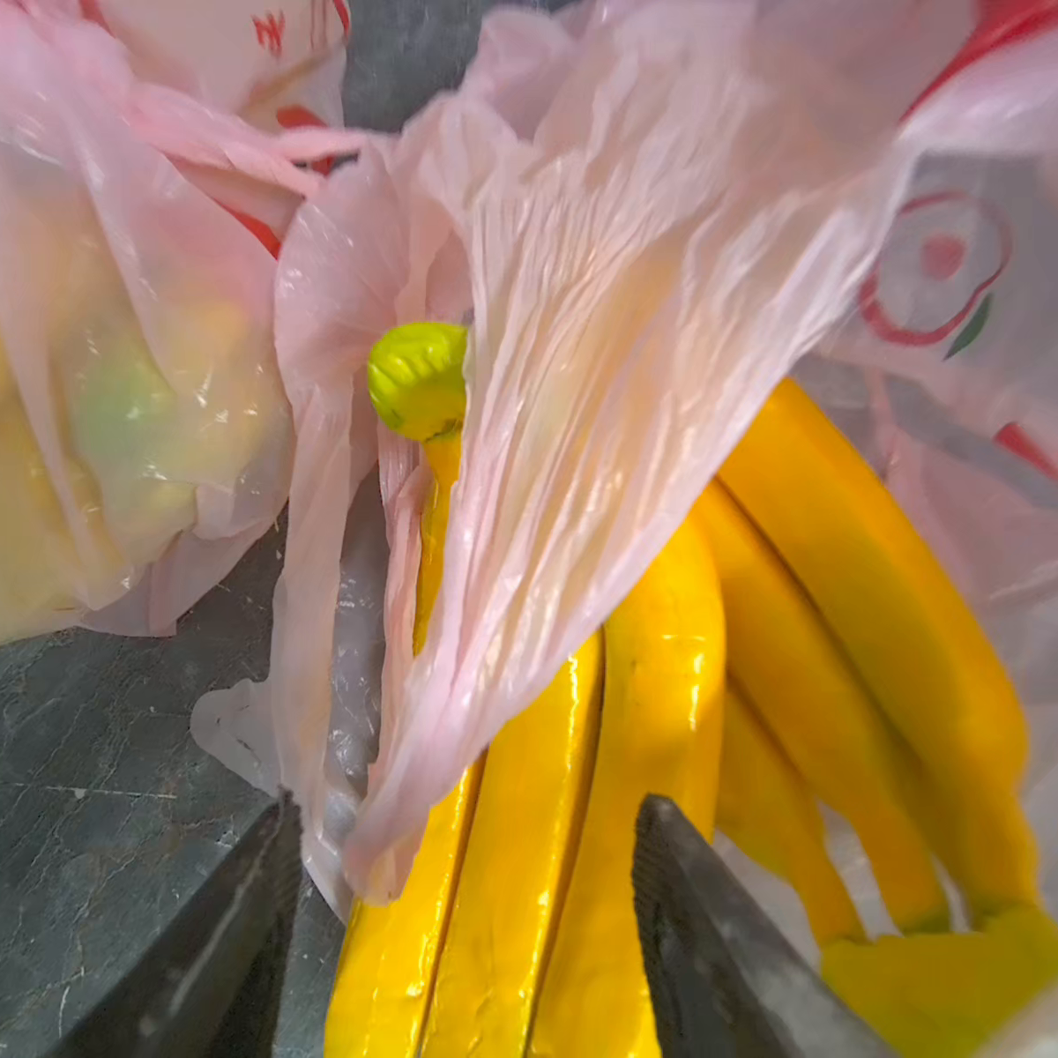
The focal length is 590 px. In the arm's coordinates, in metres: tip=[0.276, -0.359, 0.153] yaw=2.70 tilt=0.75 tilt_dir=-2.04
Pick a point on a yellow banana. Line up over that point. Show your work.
Yellow banana: pixel (912, 637)
Where the gripper would land: (460, 751)
Gap right in the picture: about 0.087 m
Gap up in the picture: about 0.030 m
Picture right, in the arm's axes = (cos(yaw), sin(yaw)) = (cos(2.70), sin(2.70)) = (-0.904, 0.427)
Picture up, in the arm's axes = (-sin(yaw), cos(yaw)) = (-0.427, -0.904)
Move = gap right * picture right + gap up * picture up = 0.087 * (-0.904, 0.427) + 0.030 * (-0.427, -0.904) = (-0.091, 0.010) m
Goal = tip + move = (0.276, -0.359) + (-0.091, 0.010) = (0.185, -0.349) m
Distance to move = sqrt((-0.091)^2 + 0.010^2) = 0.092 m
Lined up before the move (within 0.02 m)? 0.092 >= 0.02, so no
